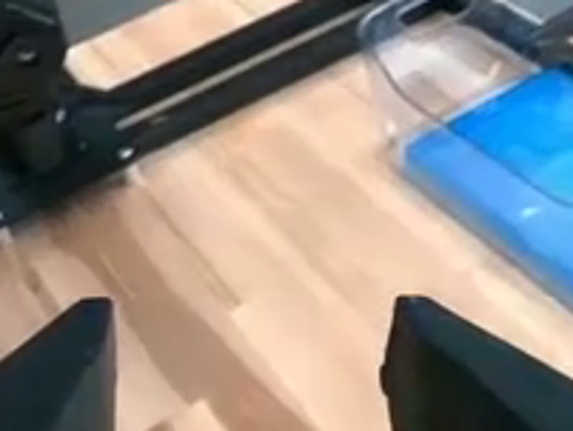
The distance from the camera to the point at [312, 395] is 54.1 centimeters.
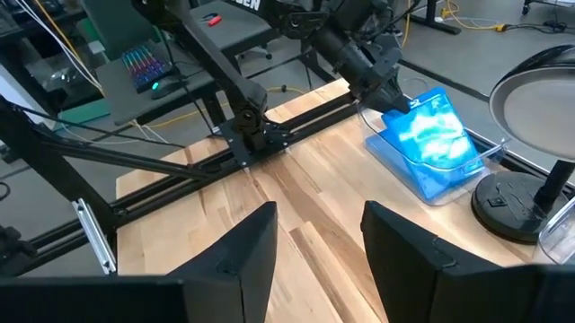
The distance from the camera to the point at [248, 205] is 60.0 centimeters.
